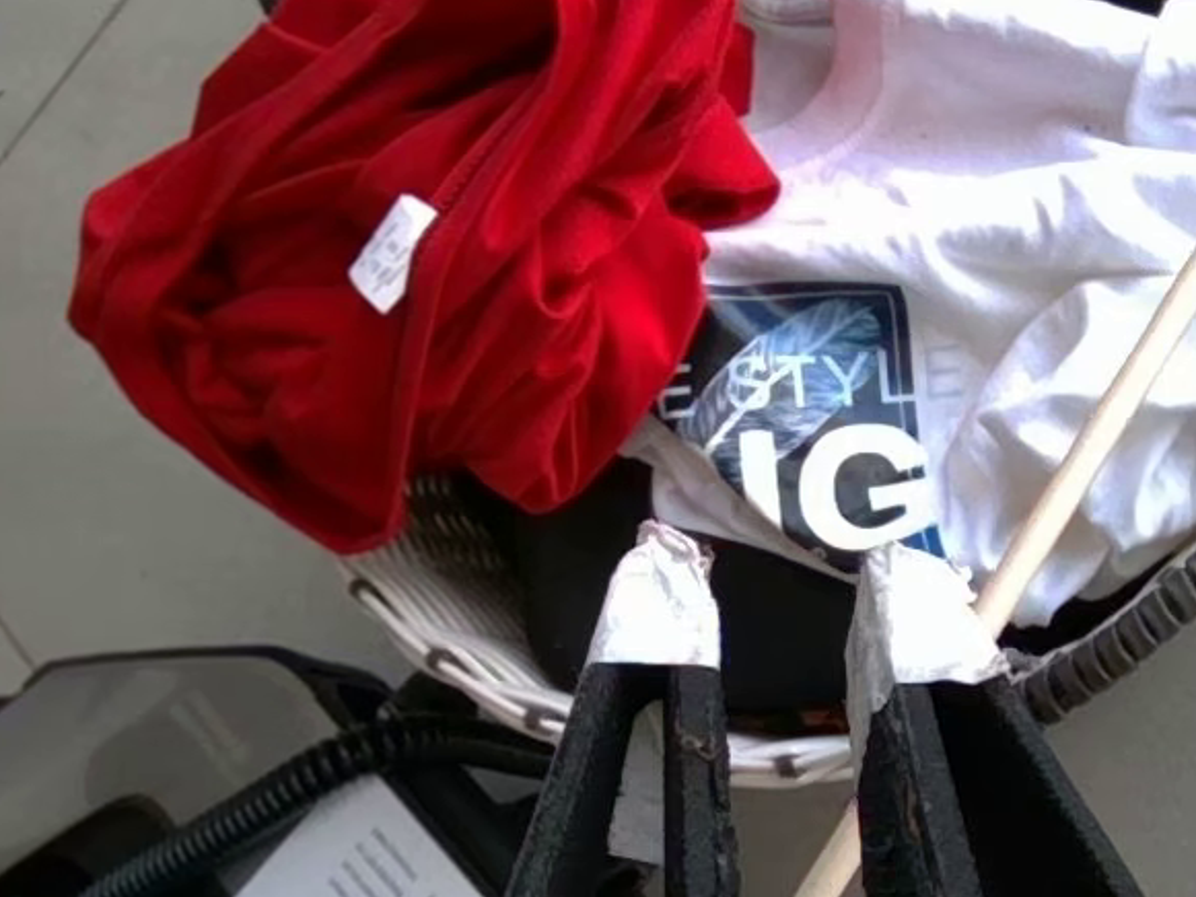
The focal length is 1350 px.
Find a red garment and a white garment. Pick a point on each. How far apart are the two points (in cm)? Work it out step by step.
Red garment: at (495, 62), depth: about 38.6 cm
White garment: at (1007, 130), depth: about 40.9 cm
Gap across the image: about 15.3 cm
Depth gap = 40.9 - 38.6 = 2.3 cm
Straight-line distance = sqrt(gap across the image^2 + depth gap^2) = sqrt(15.3^2 + 2.3^2) = 15.5 cm
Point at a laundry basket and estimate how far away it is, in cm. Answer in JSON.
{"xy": [431, 583], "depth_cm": 49.4}
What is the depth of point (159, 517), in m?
0.917
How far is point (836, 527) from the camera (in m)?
0.405
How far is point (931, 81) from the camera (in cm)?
41.5
